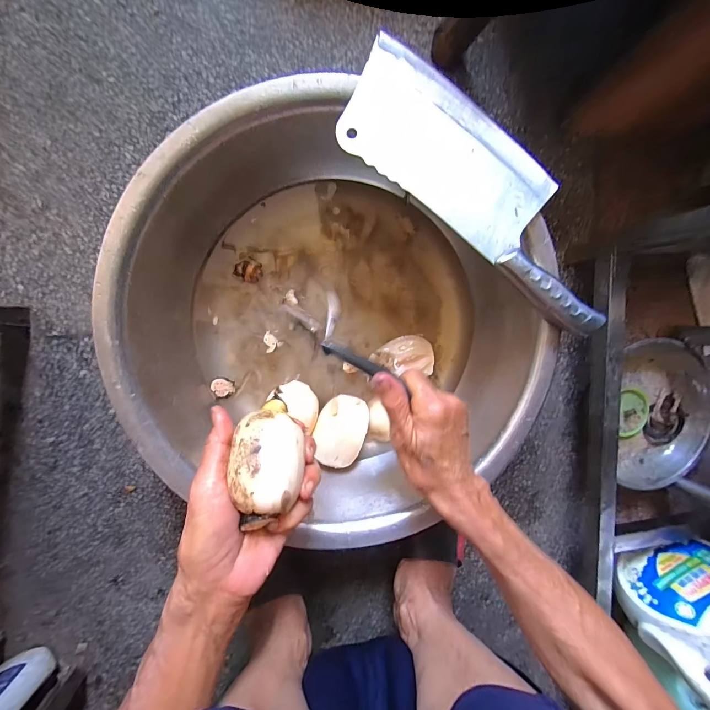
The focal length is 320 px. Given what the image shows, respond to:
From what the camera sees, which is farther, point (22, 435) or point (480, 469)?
point (22, 435)

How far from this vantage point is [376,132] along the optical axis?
0.287m

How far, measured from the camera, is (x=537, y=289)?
30.0cm

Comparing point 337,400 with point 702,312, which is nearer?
point 337,400

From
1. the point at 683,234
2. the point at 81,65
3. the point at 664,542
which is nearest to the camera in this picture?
the point at 683,234

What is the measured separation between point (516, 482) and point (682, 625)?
246 mm

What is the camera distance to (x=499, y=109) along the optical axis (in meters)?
0.427

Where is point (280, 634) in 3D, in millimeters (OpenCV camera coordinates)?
(-77, 292, 336)

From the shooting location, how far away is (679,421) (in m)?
0.499

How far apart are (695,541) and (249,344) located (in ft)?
2.309

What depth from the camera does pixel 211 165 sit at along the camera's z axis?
299 mm

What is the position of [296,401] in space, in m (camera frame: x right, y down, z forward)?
(-0.069, 0.055, 0.381)

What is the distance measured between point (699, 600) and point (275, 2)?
91.4 centimetres

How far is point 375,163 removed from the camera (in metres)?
0.285

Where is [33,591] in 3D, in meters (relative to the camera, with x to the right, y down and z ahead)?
(-0.412, 0.304, 0.414)

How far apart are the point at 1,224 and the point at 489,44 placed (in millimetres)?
625

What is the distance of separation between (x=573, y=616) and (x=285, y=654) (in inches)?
10.54

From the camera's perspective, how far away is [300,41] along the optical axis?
38.8 cm

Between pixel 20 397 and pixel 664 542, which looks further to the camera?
pixel 664 542

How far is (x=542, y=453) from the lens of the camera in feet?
1.588

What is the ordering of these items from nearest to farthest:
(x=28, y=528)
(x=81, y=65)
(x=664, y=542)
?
(x=81, y=65) → (x=28, y=528) → (x=664, y=542)

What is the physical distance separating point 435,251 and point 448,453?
254mm

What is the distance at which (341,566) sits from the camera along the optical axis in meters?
0.472
